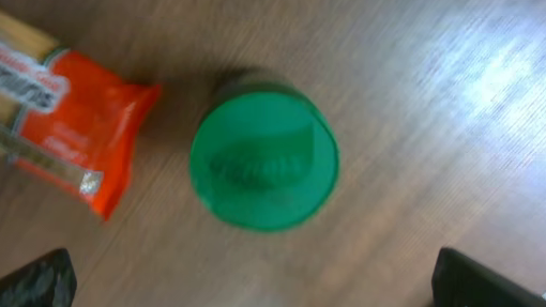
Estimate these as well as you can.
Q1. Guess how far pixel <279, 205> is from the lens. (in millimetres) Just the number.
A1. 157

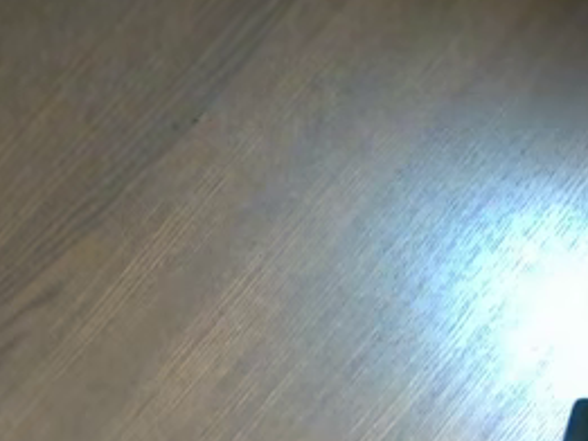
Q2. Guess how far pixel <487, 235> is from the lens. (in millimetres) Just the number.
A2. 429

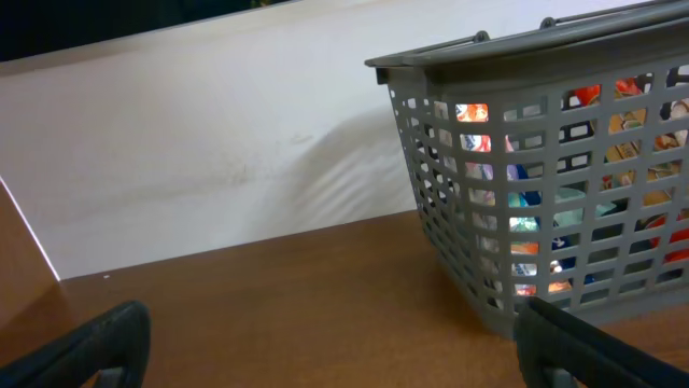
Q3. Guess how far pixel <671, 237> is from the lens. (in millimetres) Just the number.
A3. 300

